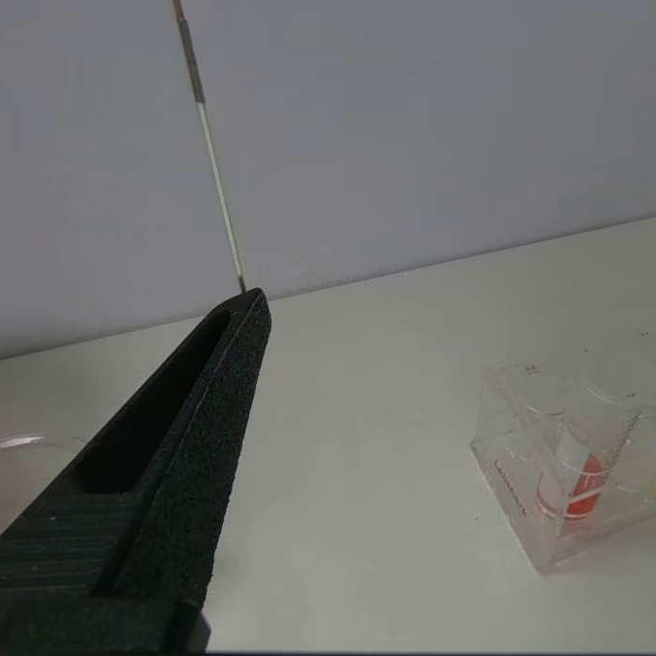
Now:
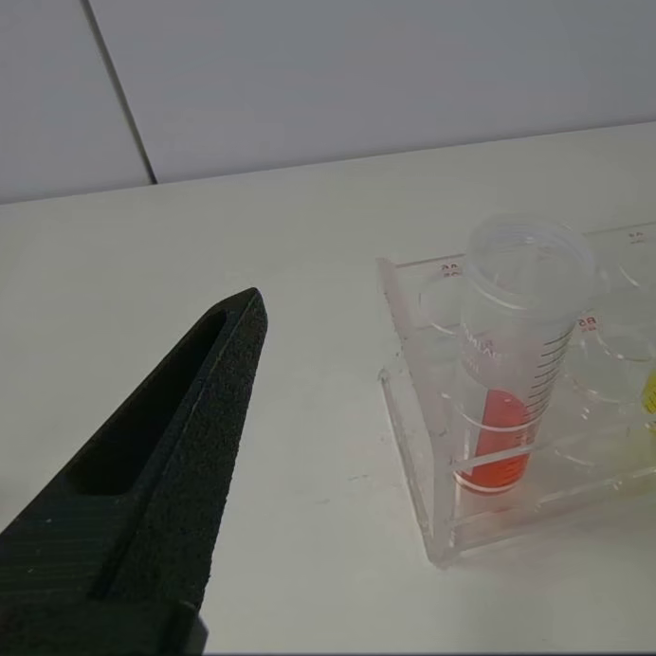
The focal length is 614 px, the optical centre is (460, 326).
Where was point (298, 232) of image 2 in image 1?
[378, 339]
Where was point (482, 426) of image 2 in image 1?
[583, 473]
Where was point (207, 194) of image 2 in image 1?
[298, 313]
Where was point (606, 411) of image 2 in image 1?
[636, 455]
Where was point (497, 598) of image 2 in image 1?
[586, 592]
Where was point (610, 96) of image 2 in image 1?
[592, 209]
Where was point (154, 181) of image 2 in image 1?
hidden
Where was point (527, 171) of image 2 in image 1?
[539, 273]
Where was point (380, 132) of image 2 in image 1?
[424, 252]
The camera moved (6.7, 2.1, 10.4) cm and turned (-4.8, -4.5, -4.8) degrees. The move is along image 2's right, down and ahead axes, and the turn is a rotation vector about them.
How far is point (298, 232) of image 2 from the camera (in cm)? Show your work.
Match in image 1: (378, 339)
Lens distortion: small
Corrected for the turn = (378, 339) rotated by (4.8, 4.5, 4.8) degrees = (428, 283)
Shift in x = 428 - 298 = 130 px
Pixels from centre = 428 - 460 = -32 px
Depth = (focal length × move right - pixels from centre × move ahead) / shift = (614 × 6.7 - (-32) × 10.4) / 130 = (4113.8 - (-332.8)) / 130 = 4446.6 / 130 = 34.2 cm
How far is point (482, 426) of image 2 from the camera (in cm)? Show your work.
Match in image 1: (583, 473)
Lens distortion: small
Corrected for the turn = (583, 473) rotated by (4.8, 4.5, 4.8) degrees = (621, 433)
Shift in x = 621 - 482 = 139 px
Pixels from centre = 621 - 460 = 161 px
Depth = (focal length × move right - pixels from centre × move ahead) / shift = (614 × 6.7 - 161 × 10.4) / 139 = (4113.8 - 1674.4) / 139 = 2439.4 / 139 = 17.5 cm
